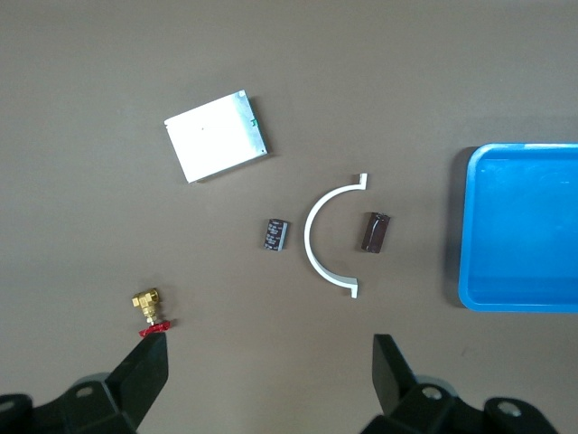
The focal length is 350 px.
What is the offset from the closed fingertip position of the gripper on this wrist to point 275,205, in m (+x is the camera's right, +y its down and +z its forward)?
(-0.016, -0.087, 0.410)

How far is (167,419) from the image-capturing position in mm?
637

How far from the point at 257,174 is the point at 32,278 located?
43.5 centimetres

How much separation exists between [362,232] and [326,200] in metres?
0.09

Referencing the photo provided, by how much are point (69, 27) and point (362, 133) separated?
48.8 centimetres

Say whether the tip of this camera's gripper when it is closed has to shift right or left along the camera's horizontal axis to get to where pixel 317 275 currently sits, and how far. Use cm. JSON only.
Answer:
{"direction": "right", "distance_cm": 5.3}

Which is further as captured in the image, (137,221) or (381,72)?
(137,221)

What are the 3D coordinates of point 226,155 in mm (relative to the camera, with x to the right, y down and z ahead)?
(-99, -98, 527)

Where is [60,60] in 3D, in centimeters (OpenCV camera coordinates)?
(-36.8, -25.5, 55.1)

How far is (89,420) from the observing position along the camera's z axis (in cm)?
8.7

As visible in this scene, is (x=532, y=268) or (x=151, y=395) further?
(x=532, y=268)

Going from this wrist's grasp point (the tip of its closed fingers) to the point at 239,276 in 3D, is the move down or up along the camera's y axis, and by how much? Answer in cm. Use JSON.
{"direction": "down", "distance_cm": 3.1}

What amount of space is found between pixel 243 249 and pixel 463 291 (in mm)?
360

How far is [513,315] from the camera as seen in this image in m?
0.59

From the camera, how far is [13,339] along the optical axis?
62.2cm

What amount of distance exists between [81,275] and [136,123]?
27.9cm

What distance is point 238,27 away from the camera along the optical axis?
53.6cm

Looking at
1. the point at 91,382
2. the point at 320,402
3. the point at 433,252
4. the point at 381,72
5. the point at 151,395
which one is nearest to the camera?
the point at 91,382

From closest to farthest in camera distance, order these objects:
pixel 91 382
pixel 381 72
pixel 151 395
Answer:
pixel 91 382 < pixel 151 395 < pixel 381 72

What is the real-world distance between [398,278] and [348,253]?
0.10m

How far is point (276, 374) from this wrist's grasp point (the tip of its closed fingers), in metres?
0.50

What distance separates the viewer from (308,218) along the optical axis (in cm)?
55.7

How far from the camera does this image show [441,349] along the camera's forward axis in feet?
1.97

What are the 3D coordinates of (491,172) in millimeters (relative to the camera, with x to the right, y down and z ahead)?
(317, -77, 552)

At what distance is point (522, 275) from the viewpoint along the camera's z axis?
574mm

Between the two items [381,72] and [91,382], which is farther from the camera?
[381,72]

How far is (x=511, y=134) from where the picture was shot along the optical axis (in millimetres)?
545
